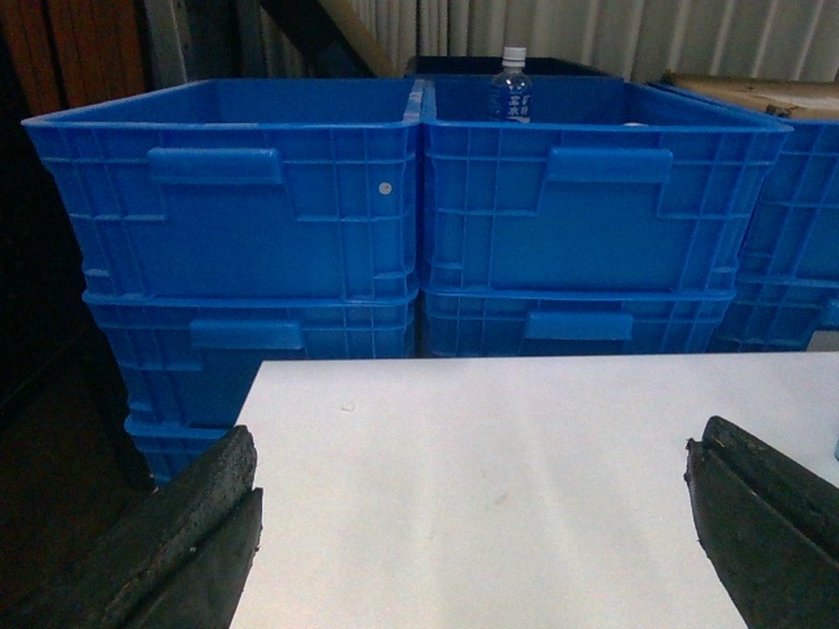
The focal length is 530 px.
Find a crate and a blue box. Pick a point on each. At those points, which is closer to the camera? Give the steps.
Crate: at (234, 186), depth ≈ 43.1 cm
Blue box: at (552, 324), depth ≈ 51.7 cm
Comparison: 43.1 < 51.7
Closer to the camera: crate
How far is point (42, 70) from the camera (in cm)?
73.0
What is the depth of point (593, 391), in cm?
46.9
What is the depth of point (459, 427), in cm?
42.9
